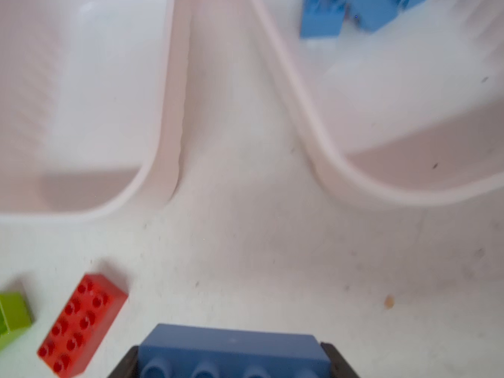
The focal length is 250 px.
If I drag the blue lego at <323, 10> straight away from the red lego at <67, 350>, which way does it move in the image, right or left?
Right

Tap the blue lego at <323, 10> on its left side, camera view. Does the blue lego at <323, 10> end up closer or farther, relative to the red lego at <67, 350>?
Farther

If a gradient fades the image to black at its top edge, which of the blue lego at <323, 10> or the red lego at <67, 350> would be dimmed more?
The blue lego

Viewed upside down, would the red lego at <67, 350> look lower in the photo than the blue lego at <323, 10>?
No

